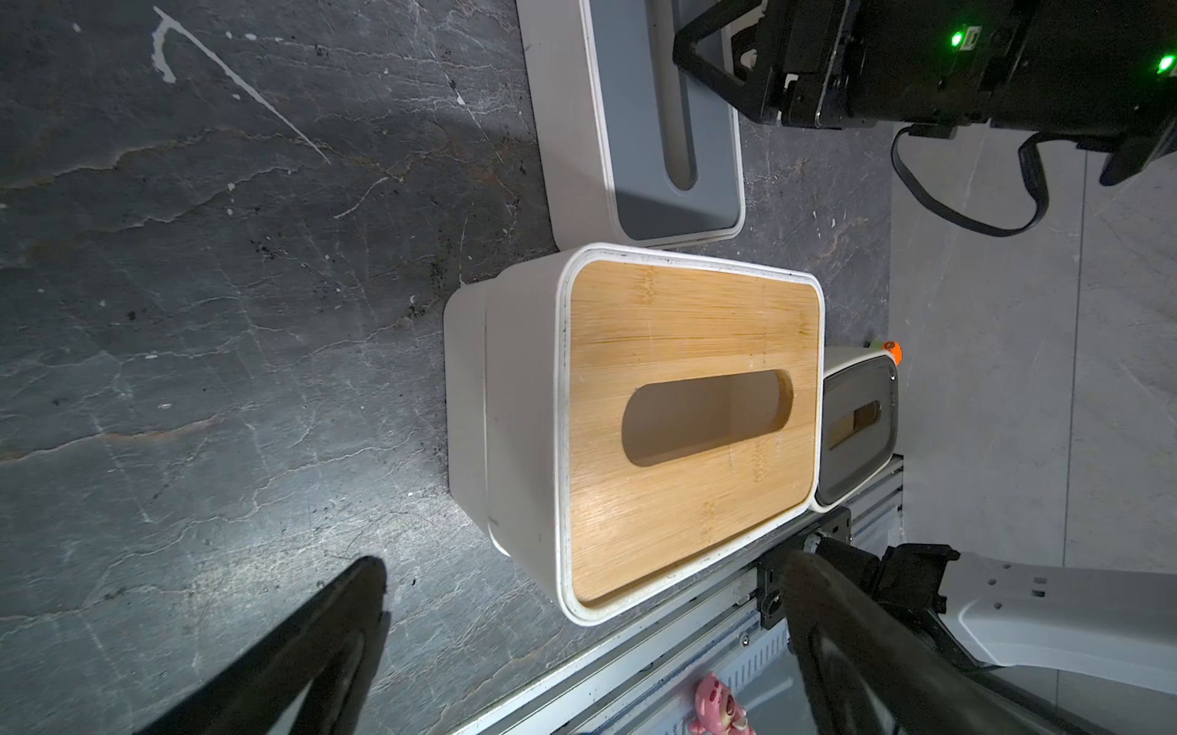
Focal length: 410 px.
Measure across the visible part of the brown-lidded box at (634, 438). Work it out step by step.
Real size ≈ 12.1 cm
Edge pixels: (634, 248), (634, 605)
Size in the image = 605 − 248 = 357 px
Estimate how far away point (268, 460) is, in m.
0.180
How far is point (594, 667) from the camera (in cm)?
29.7
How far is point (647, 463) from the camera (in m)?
0.156
